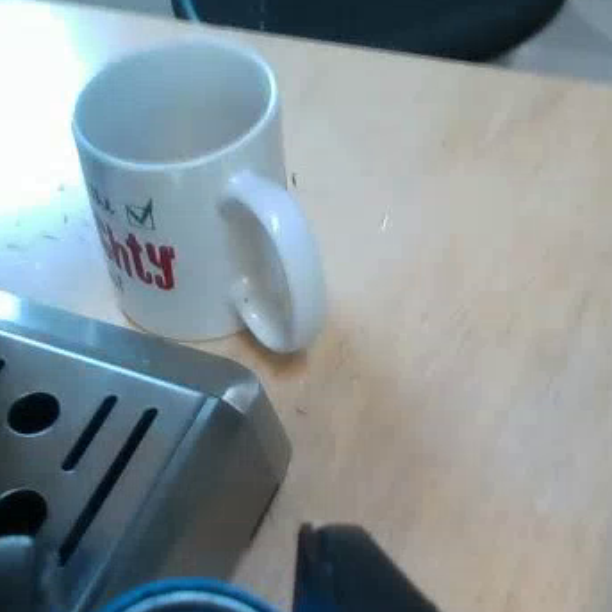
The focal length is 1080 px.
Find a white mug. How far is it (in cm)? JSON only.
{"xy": [181, 188], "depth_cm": 39.2}
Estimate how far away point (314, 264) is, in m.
0.388
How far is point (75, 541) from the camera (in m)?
0.338
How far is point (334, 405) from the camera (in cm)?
42.5
